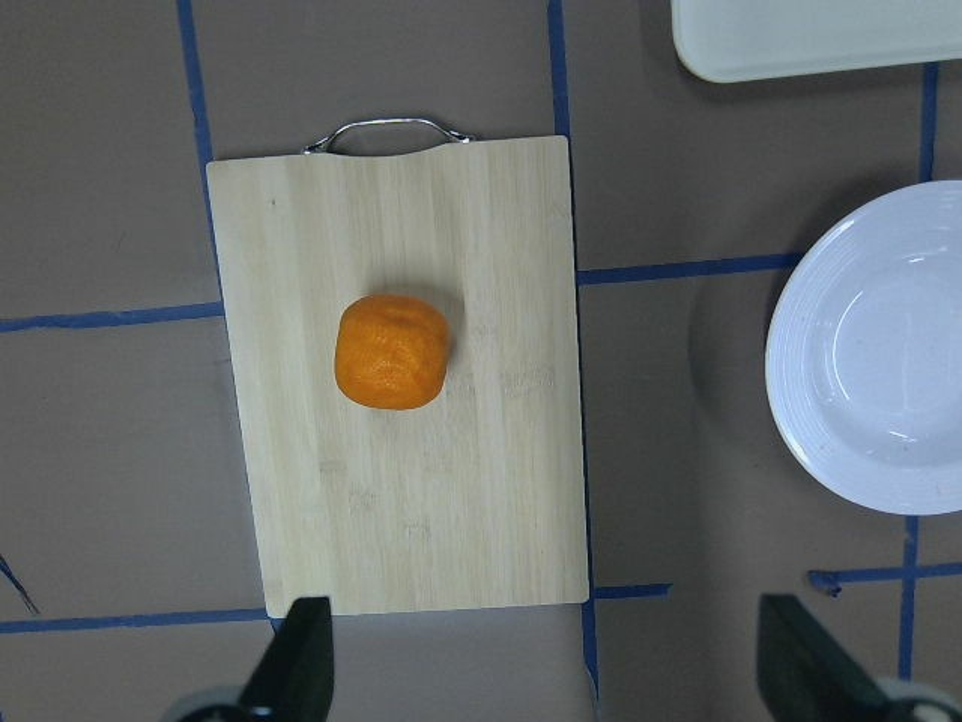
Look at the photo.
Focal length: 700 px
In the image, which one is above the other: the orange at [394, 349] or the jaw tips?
the orange at [394, 349]
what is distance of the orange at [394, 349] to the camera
about 16.5 in
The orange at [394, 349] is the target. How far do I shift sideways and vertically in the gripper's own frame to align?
left by 2.6 in; up by 1.5 in
